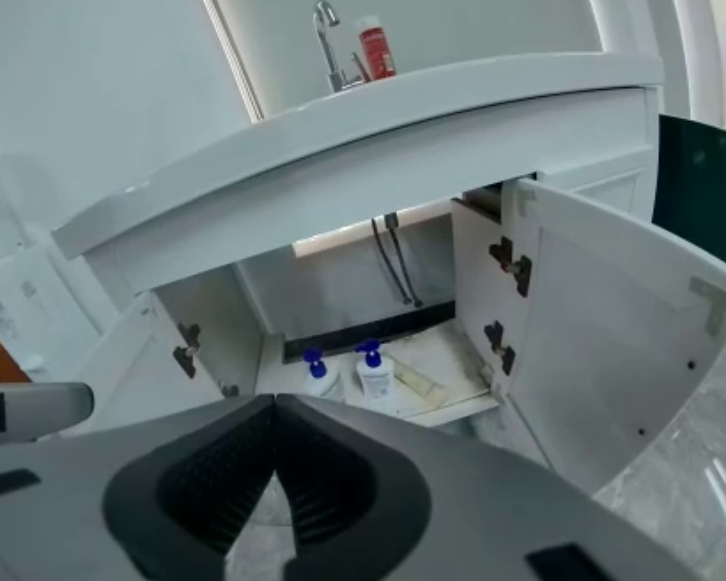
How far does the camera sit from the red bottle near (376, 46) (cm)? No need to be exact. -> 50 cm
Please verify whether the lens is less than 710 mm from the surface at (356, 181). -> yes
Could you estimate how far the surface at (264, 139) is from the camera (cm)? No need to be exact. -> 22 cm
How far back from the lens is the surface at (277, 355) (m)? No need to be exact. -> 0.80 m
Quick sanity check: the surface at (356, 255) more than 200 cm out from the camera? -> no
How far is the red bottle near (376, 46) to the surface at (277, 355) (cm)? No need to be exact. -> 88 cm
